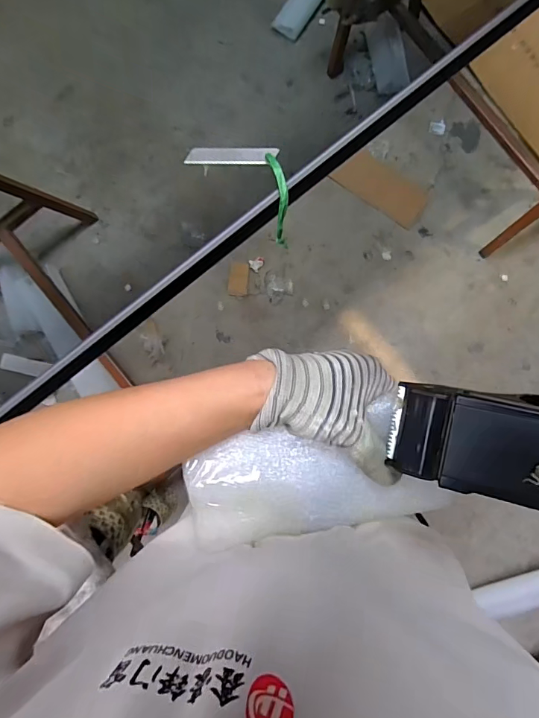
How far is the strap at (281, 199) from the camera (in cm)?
47.6
